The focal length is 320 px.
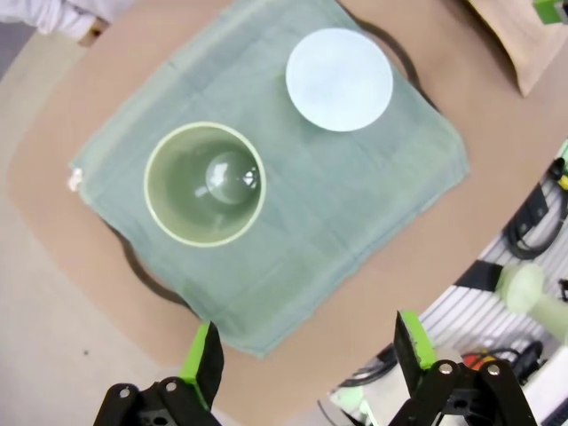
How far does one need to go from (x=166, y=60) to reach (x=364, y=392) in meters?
0.662

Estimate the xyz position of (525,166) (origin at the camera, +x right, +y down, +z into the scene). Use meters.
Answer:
(0.370, -0.079, 0.393)

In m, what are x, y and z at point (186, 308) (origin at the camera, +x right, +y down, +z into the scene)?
(-0.128, 0.118, 0.401)

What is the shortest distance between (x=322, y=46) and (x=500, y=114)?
28.6 cm

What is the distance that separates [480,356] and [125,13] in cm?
88.2

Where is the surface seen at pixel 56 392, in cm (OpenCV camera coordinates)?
(-132.8, 101.7, 134.8)

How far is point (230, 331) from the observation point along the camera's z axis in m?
0.389

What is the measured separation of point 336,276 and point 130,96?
344mm

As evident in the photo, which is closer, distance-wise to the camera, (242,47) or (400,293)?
(242,47)

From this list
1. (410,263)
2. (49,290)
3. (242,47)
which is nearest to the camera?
(242,47)

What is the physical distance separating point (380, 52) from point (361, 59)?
0.078 ft

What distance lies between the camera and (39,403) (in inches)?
53.61

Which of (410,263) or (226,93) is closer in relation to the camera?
(226,93)

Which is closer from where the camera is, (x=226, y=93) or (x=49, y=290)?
(x=226, y=93)

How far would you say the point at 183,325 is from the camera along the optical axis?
405 mm

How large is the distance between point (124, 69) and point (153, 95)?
0.072m

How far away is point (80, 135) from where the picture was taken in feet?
1.181

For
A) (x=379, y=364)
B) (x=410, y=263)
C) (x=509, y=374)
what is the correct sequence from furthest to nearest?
(x=379, y=364) > (x=410, y=263) > (x=509, y=374)

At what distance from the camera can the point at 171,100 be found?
0.342m

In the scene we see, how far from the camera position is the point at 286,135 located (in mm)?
365

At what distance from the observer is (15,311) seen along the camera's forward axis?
125.5cm

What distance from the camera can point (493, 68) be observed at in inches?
14.48

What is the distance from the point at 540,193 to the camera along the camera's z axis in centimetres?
53.4
